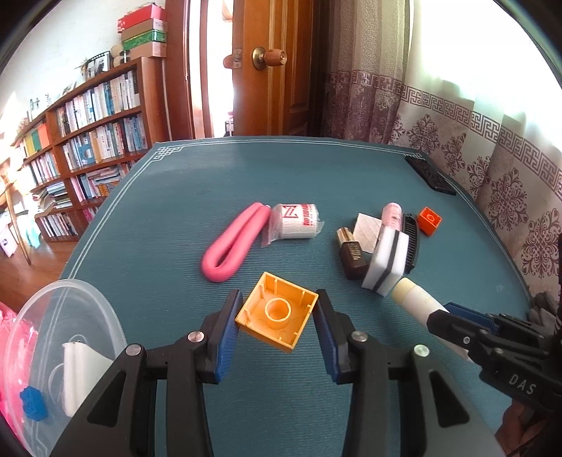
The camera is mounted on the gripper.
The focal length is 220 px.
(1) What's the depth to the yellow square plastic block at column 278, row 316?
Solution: about 10.4 cm
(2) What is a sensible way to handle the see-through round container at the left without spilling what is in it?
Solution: Keep it upright and hold it gently by its sides, without squeezing hard.
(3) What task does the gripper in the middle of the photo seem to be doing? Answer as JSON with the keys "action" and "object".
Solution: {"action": "picking up or holding", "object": "yellow-orange square piece with a circle on its face"}
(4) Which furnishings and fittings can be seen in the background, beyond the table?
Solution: There is a bookcase full of books, a wooden door with a round knob, and patterned curtains.
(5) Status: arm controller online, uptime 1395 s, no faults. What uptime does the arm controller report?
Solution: The arm controller reports an uptime of 1395 s.
